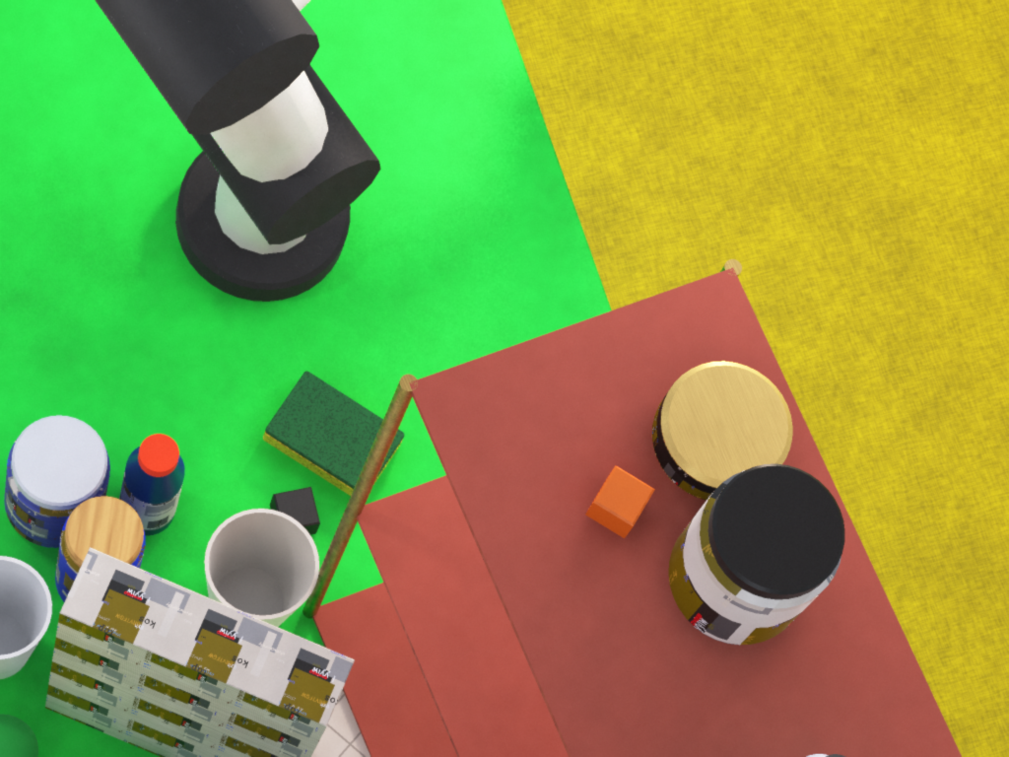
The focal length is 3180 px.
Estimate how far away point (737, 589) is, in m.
1.90
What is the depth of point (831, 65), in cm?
345.0
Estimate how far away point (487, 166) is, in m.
2.67
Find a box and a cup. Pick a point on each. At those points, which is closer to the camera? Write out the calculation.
Box: pixel (186, 669), depth ≈ 220.1 cm
Cup: pixel (261, 565), depth ≈ 250.7 cm
Compare the depths: 220.1 < 250.7
Closer to the camera: box
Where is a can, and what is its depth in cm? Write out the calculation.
Pixel: (719, 426)
Edge pixels: (655, 455), (781, 394)
Apparent span = √((781 − 655)² + (455 − 394)²) = 140 px
True span ≈ 8.9 cm
Depth = focal length × true span ÷ apparent span = 3180 × 8.9 ÷ 140 = 202.2 cm
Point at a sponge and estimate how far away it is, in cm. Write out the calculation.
Pixel: (326, 432)
Edge pixels: (305, 465), (349, 397)
Apparent span = √((349 − 305)² + (465 − 397)²) = 81 px
True span ≈ 6.5 cm
Depth = focal length × true span ÷ apparent span = 3180 × 6.5 ÷ 81 = 255.2 cm
